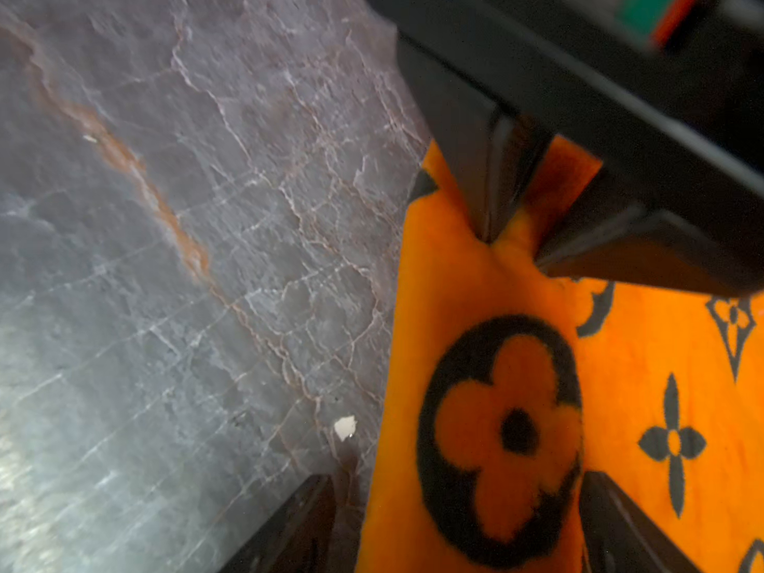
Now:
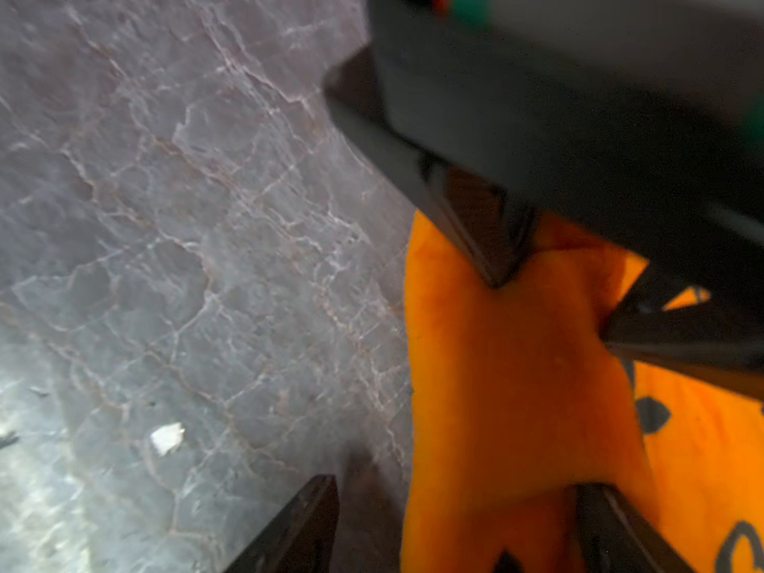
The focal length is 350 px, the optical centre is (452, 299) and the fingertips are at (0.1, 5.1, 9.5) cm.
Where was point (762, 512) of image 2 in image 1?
out of view
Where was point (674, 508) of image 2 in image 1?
[707, 525]
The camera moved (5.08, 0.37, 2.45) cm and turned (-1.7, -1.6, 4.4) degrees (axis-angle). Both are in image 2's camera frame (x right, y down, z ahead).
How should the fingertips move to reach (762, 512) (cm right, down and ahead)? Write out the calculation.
In image 1: out of view, so can't triangulate
Depth by eye ≈ 16.6 cm
Right of the camera ≈ 14.8 cm
Down from the camera ≈ 9.5 cm
Offset = (right, down, depth) - fingertips = (14.8, 9.5, 16.6) - (0.1, 5.1, 9.5) = (14.7, 4.4, 7.1) cm
Between the fingers? no
